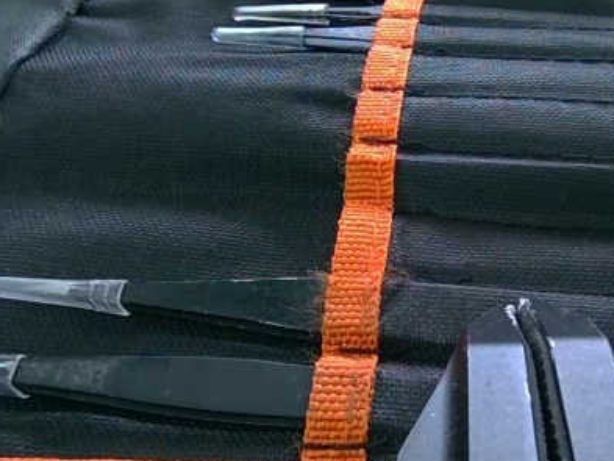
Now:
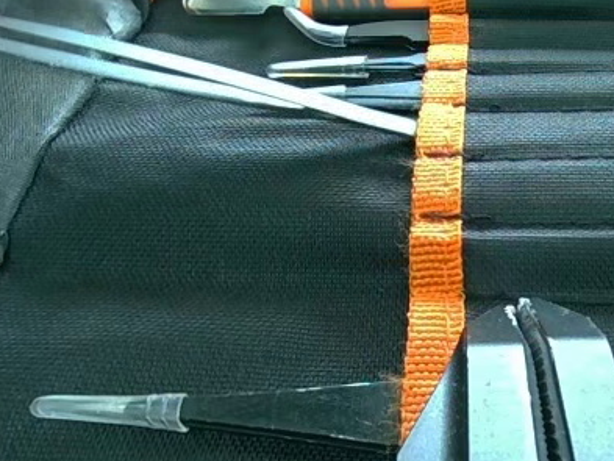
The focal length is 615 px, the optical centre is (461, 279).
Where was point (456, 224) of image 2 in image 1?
[392, 147]
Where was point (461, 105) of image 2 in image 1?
[409, 47]
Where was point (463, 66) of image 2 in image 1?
[415, 15]
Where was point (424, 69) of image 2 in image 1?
[379, 17]
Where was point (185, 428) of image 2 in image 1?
[126, 312]
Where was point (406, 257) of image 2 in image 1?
[343, 173]
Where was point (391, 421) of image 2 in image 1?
[315, 310]
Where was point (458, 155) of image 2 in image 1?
[400, 90]
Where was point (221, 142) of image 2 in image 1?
[182, 71]
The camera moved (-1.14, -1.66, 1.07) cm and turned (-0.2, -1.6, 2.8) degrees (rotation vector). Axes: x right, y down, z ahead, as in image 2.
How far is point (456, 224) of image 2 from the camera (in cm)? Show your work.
Same point in image 1: (392, 147)
Lens distortion: small
Corrected for the turn = (392, 147) rotated by (0.2, 1.6, -2.8) degrees = (403, 148)
Parallax in y = 148 - 224 = -76 px
Pixels from centre = 148 - 279 = -131 px
Depth = (focal length * move down - pixels from centre * move ahead) / parallax = (615 * (-1.66) - (-131) * 1.07) / (-76) = (-1020.9 - (-140.17)) / (-76) = -880.73 / (-76) = 11.6 cm
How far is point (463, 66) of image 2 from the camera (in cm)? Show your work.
Same point in image 1: (415, 15)
Lens distortion: small
Corrected for the turn = (415, 15) rotated by (0.2, 1.6, -2.8) degrees = (419, 15)
Parallax in y = 15 - 66 = -51 px
Pixels from centre = 15 - 279 = -264 px
Depth = (focal length * move down - pixels from centre * move ahead) / parallax = (615 * (-1.66) - (-264) * 1.07) / (-51) = (-1020.9 - (-282.48)) / (-51) = -738.42 / (-51) = 14.5 cm
